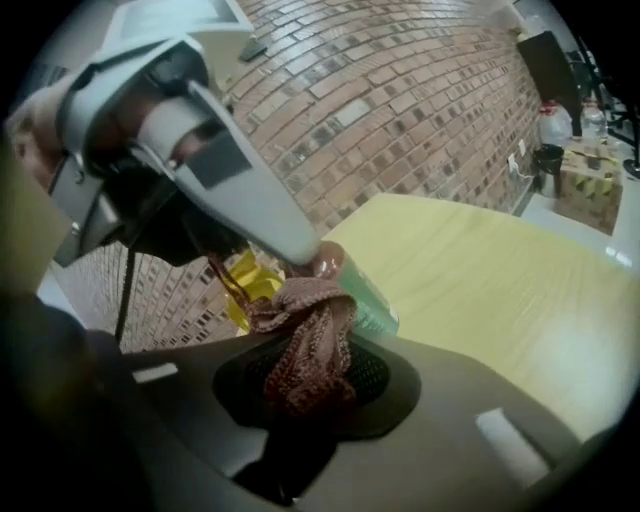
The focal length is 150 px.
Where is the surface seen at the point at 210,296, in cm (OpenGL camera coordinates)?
(-50.7, -21.4, -59.7)

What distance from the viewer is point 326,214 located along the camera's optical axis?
0.491 metres

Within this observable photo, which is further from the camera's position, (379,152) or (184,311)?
(184,311)

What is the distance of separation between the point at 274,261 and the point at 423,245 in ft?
1.570

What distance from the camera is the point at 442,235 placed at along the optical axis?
0.554 ft

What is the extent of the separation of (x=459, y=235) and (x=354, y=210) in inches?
14.44

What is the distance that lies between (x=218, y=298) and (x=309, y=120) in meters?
0.785

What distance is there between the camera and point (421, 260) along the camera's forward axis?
0.558 ft

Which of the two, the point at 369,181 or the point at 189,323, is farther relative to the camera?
the point at 189,323

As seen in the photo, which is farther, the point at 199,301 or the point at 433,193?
the point at 199,301

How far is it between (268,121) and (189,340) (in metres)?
1.296

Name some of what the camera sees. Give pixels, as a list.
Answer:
- reddish-brown knitted cloth (305, 345)
- green label (369, 303)

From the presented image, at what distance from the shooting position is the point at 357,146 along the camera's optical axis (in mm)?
410

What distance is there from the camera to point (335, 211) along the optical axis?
0.489 meters

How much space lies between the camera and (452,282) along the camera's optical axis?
0.121 m

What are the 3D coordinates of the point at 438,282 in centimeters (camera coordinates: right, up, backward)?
(12.5, -3.4, -13.3)

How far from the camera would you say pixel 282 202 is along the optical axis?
2.41 inches

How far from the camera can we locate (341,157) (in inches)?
16.62
